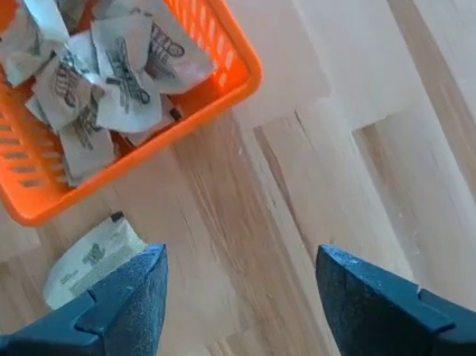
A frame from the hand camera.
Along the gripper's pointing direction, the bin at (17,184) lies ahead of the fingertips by 1.7in.
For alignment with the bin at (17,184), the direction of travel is left.
